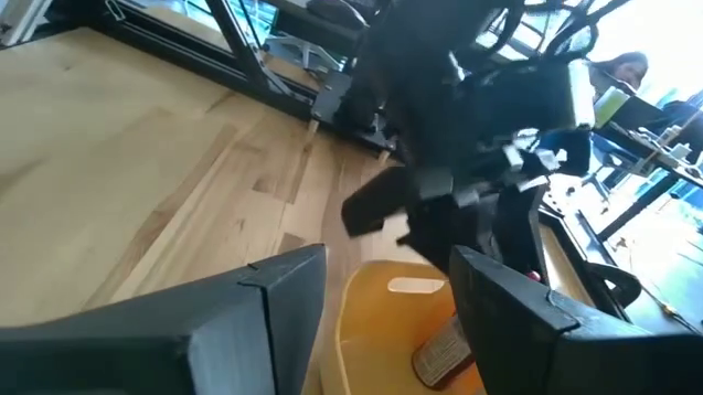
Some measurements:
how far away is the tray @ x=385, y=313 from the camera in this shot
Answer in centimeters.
26.1

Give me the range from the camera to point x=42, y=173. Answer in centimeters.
26.7

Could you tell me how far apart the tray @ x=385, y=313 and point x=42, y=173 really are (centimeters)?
27.5

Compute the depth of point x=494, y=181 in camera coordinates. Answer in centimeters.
21.9

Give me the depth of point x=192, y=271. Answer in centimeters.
25.9

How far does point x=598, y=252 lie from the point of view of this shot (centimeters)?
271.1

